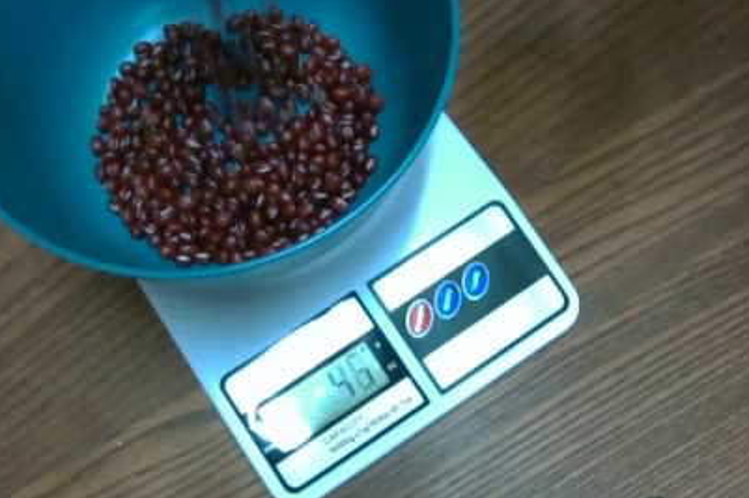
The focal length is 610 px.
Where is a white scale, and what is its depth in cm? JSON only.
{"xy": [337, 347], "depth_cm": 25.0}
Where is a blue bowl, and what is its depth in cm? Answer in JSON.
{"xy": [30, 51], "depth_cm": 22.4}
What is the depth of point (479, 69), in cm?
29.6
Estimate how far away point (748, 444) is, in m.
0.255
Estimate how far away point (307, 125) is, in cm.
24.0
